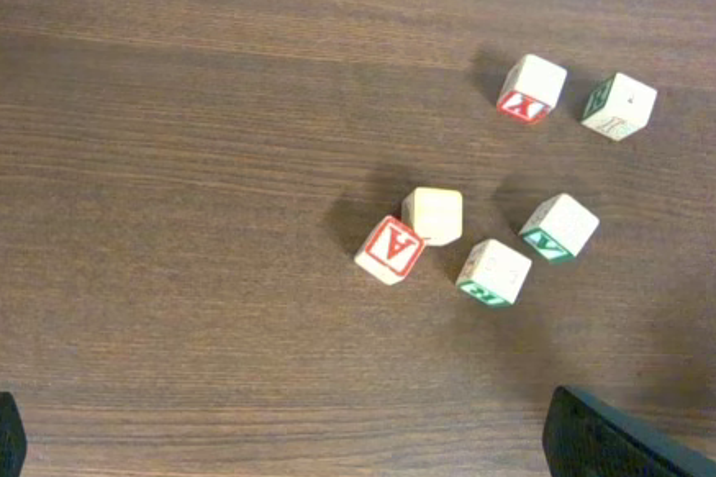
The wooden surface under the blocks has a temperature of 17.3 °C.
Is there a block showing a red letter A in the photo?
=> Yes, one of the blocks shows a red letter A.
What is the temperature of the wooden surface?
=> The wooden surface is at 17.3 °C.
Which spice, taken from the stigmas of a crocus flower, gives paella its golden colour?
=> Saffron
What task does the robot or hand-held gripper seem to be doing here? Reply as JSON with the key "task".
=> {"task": "handling small lettered blocks on a wooden surface"}
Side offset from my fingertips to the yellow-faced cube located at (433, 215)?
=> right 92 millimeters
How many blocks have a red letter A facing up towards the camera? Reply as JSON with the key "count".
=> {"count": 1}
